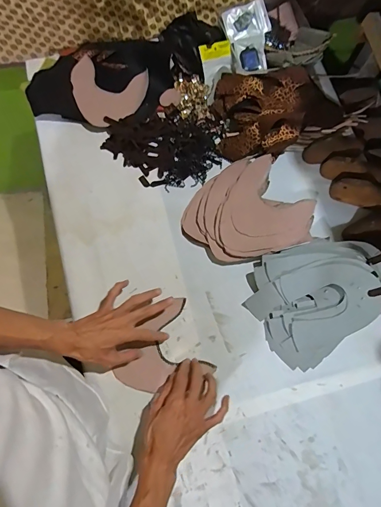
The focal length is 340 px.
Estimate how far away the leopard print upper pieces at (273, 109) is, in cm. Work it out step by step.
Edges: (214, 114), (343, 114)
Actual span ≈ 27.6 cm
Span in the image = 343 - 214 = 129 px
Depth = focal length · actual span / span in the image = 340 · 27.6 / 129 = 72.7 cm
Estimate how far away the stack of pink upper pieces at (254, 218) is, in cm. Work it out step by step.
Edges: (188, 237), (271, 156)
Actual span ≈ 23.7 cm
Span in the image = √((271 - 188)² + (237 - 156)²) = 116 px
Depth = focal length · actual span / span in the image = 340 · 23.7 / 116 = 69.5 cm
